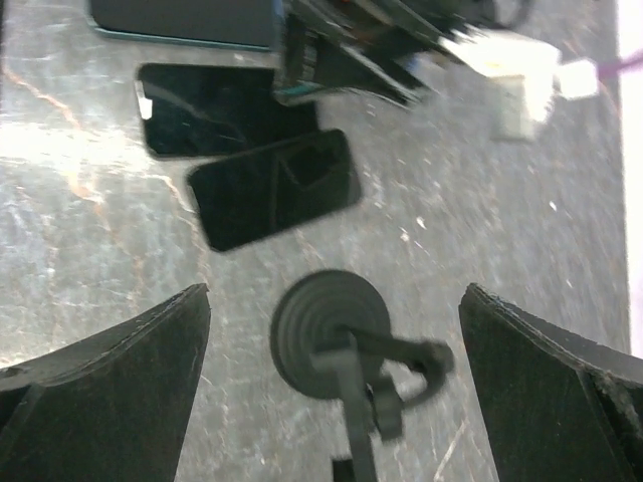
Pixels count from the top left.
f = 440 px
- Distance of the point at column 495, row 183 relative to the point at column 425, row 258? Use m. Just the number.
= 0.133
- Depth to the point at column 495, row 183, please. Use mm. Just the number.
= 482
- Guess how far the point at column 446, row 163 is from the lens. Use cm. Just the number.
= 45.5
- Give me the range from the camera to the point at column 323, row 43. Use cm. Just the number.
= 26.0
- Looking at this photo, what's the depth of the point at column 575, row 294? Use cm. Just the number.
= 52.4
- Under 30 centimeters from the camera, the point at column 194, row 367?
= yes
